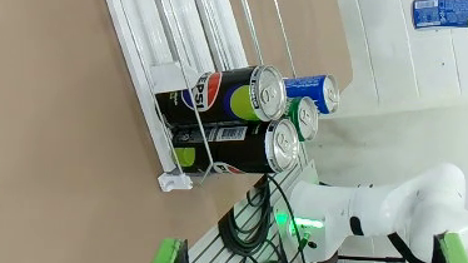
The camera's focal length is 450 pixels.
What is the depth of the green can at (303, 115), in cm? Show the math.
Real size: about 4.9 cm
Edge pixels: (293, 99), (315, 134)
Size in the image = sqrt((315 - 293)^2 + (134 - 99)^2) = 41 px
Distance = focal length * real size / size in the image = 450 * 4.9 / 41 = 53.8 cm
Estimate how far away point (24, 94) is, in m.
0.369
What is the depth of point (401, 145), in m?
2.029
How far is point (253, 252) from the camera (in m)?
0.884
